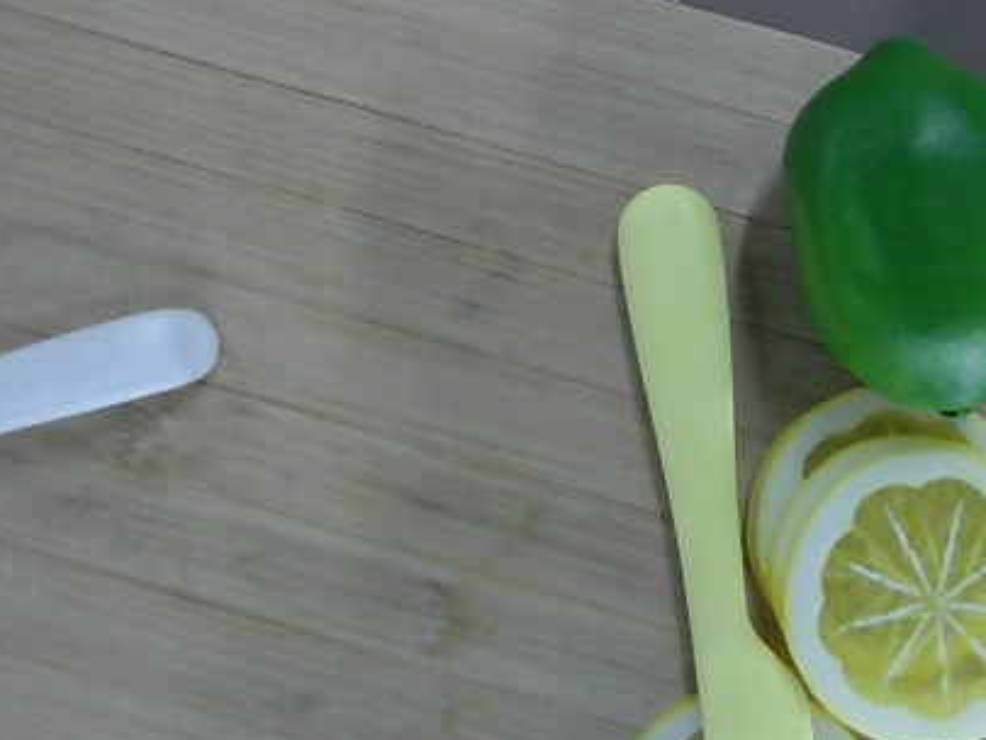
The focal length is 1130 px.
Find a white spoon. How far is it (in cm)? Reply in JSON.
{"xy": [115, 361], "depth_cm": 23.7}
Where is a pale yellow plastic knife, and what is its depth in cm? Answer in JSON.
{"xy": [668, 232], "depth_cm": 24.3}
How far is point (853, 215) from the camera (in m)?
0.204
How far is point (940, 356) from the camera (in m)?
0.204
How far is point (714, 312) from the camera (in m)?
0.240
